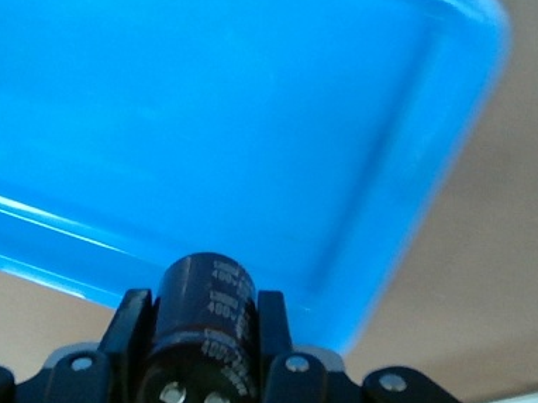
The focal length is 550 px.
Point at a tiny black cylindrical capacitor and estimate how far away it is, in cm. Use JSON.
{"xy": [196, 399], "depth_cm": 12.7}
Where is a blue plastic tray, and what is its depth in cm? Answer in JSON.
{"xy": [130, 68], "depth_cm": 32.4}
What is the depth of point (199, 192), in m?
0.353
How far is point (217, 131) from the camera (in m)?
0.333
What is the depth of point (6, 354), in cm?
44.0
